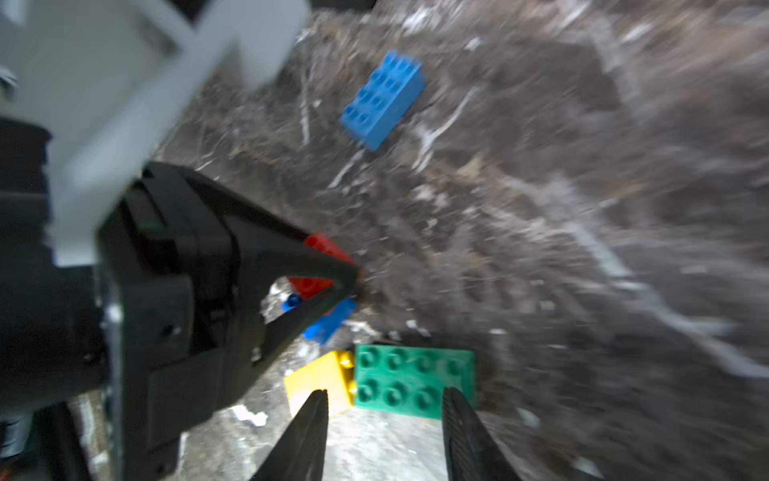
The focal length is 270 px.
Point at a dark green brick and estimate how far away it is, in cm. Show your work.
Pixel: (404, 378)
Edge pixels: (355, 378), (474, 385)
Span in pixels = sqrt((474 - 355)^2 + (385 - 378)^2) = 119 px
True span ≈ 6.5 cm
Depth = focal length * true span / span in pixels = 270 * 6.5 / 119 = 14.7 cm
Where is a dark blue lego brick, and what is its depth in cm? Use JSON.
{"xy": [332, 323], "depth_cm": 16.5}
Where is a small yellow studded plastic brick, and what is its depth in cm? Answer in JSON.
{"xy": [327, 373], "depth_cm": 16.6}
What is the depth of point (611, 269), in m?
0.144
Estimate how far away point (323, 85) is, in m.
0.262
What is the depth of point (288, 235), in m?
0.151
